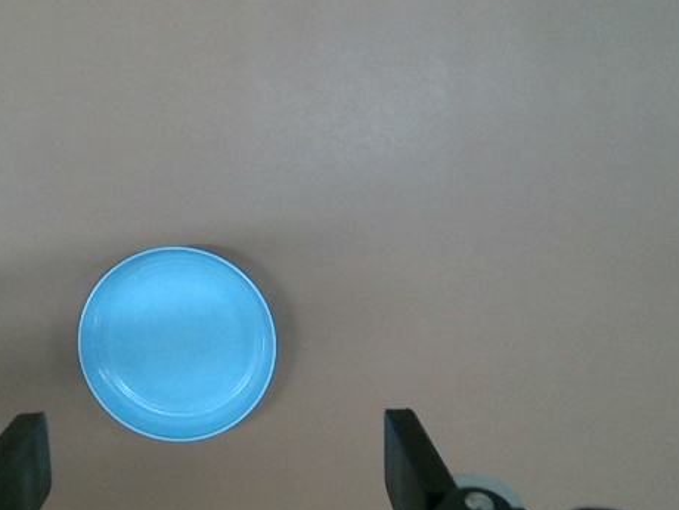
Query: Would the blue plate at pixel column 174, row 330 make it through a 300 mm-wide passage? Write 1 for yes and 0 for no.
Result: 1
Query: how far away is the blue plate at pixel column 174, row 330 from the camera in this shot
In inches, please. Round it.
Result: 23 in
